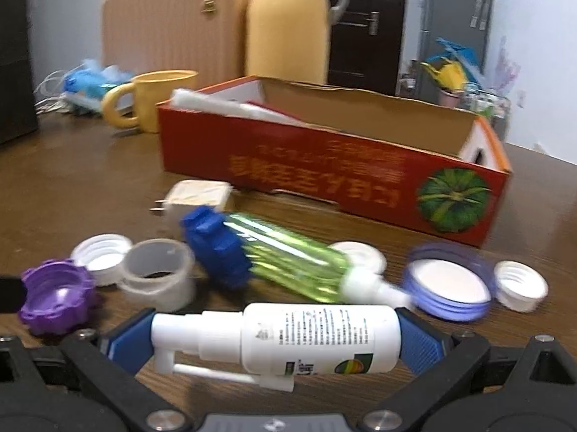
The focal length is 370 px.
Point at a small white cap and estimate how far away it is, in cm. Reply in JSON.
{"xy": [362, 251], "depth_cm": 25.1}
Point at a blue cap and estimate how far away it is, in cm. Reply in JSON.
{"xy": [215, 246], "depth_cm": 19.3}
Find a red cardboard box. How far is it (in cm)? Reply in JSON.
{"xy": [408, 163], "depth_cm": 26.8}
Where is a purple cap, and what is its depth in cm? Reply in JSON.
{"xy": [61, 295], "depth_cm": 19.6}
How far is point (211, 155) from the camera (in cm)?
34.0
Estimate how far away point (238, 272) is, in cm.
20.1
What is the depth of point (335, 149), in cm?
28.7
